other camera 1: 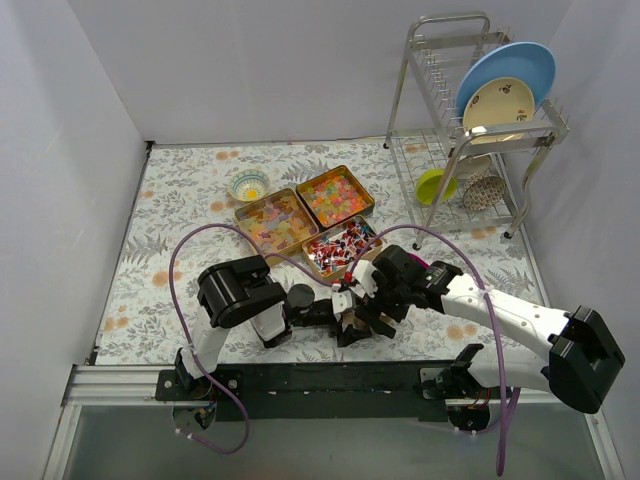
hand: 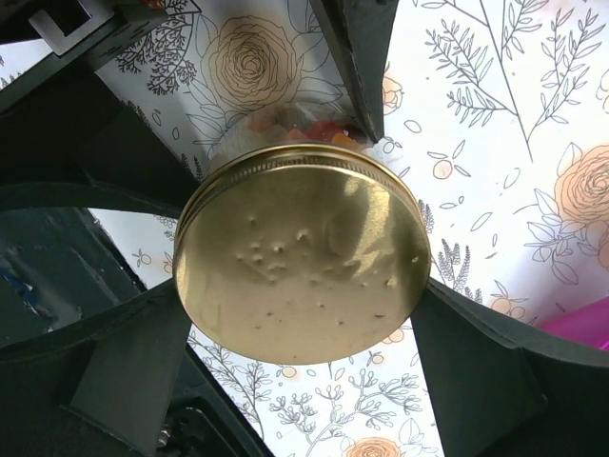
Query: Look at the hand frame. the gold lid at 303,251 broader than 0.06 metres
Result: Yes.
